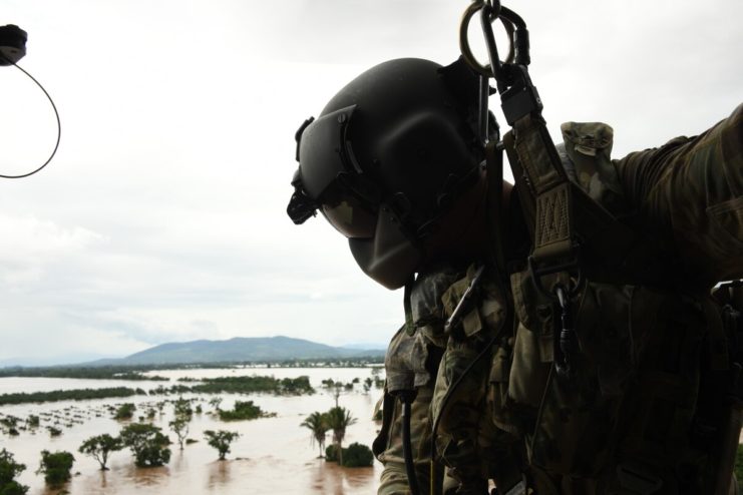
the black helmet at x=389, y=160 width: 232mm.
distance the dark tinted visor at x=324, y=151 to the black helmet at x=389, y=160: 95mm.
